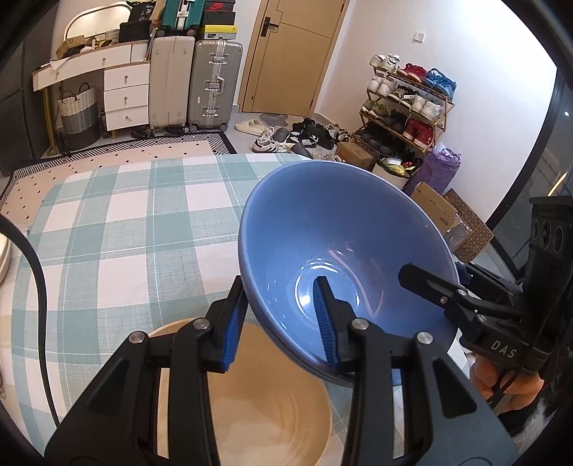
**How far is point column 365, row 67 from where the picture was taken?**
1965 mm

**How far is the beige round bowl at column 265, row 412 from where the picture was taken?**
192 mm

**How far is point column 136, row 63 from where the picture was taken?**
1156 mm

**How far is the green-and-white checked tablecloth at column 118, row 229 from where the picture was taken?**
334 mm

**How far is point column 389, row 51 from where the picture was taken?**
1626 mm

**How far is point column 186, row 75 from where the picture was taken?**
1461 mm

